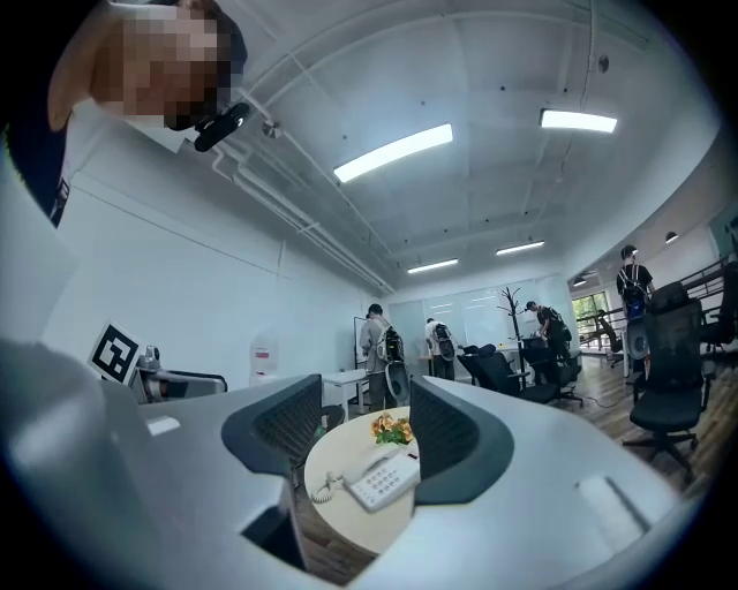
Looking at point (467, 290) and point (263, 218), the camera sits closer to point (263, 218).
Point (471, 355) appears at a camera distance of 2.07 m.
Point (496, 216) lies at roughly 3.43 m from the camera.
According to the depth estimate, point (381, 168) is 2.42 m from the camera.
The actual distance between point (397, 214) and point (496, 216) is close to 2.46 m.
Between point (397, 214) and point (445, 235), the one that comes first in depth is point (397, 214).
